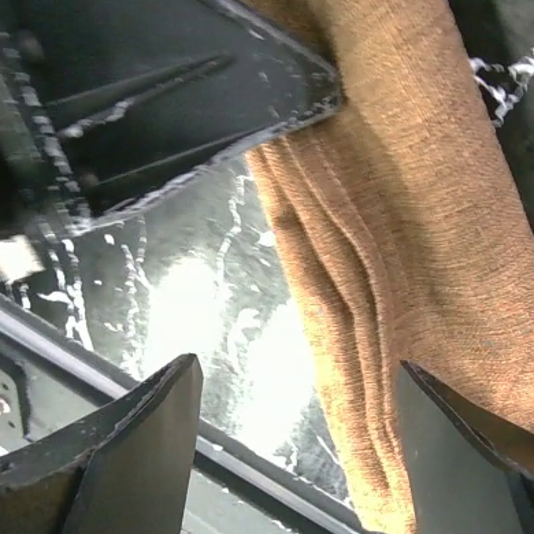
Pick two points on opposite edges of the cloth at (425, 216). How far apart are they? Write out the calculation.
Real span: about 7.5 cm
Edges: (281, 260), (515, 189)
Apparent span = sqrt((515 - 281)^2 + (260 - 189)^2) = 245 px
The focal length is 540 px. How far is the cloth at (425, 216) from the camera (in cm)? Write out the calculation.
Depth = focal length * real span / apparent span = 540 * 7.5 / 245 = 16.5 cm
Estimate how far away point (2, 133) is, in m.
0.104
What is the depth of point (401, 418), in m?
0.138
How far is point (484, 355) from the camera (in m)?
0.170
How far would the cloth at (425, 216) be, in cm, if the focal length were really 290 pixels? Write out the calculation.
Depth = focal length * real span / apparent span = 290 * 7.5 / 245 = 8.9 cm
